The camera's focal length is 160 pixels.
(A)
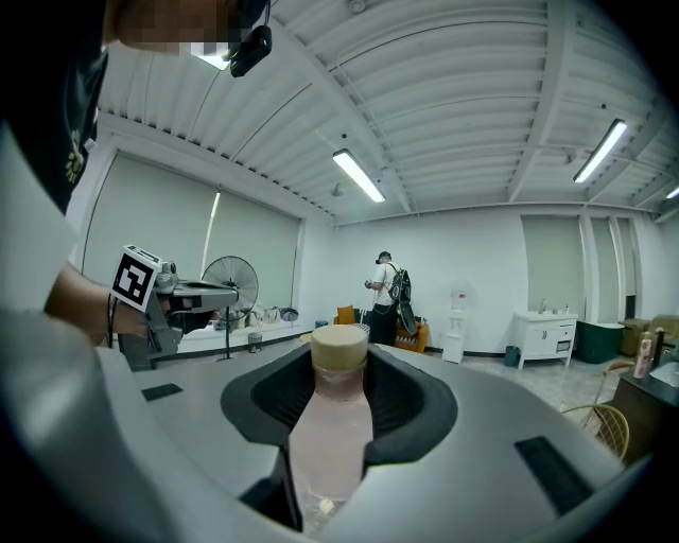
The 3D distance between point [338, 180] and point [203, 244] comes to 2.47 m.
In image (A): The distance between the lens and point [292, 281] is 3.46 m.
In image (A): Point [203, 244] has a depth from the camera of 2.05 m.
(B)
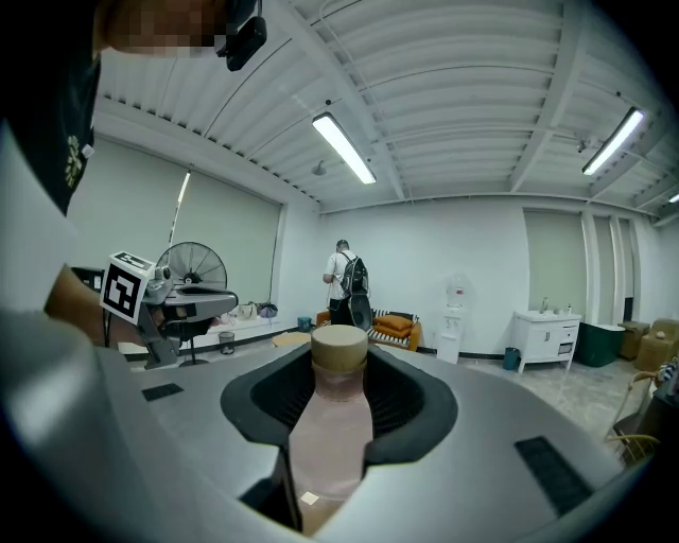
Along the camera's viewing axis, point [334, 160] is 2.21 m out.
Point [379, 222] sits 3.17 m from the camera.
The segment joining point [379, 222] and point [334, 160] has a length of 1.48 m.
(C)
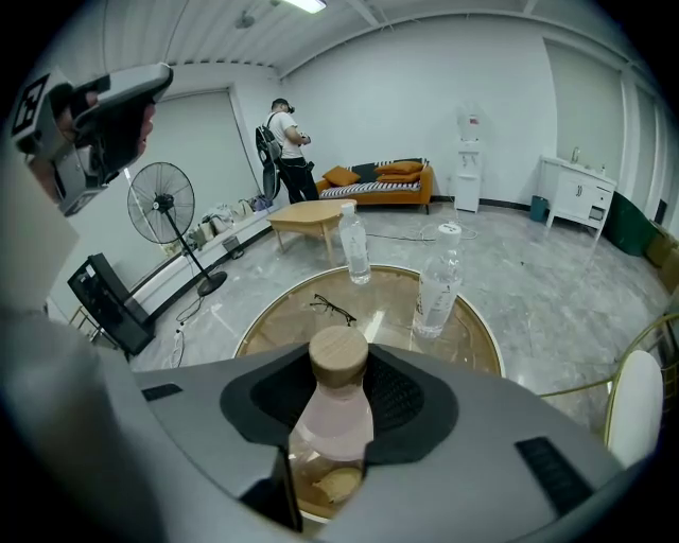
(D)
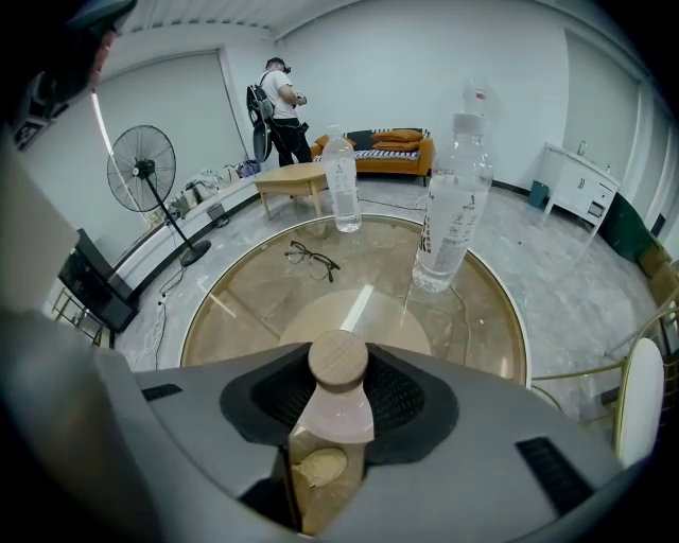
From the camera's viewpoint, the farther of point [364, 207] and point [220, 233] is point [220, 233].
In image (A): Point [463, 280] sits 2.39 m from the camera.
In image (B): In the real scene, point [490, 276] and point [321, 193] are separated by 3.55 m, point to point.
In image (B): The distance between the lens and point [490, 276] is 2.06 m.
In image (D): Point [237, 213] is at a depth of 2.15 m.
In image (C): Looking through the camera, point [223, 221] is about 2.02 m away.
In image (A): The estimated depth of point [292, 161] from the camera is 2.13 m.
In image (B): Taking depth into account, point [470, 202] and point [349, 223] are 2.43 m apart.
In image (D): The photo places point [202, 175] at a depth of 1.62 m.
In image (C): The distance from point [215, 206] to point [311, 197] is 1.49 m.
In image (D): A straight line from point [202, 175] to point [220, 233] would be 0.91 m long.
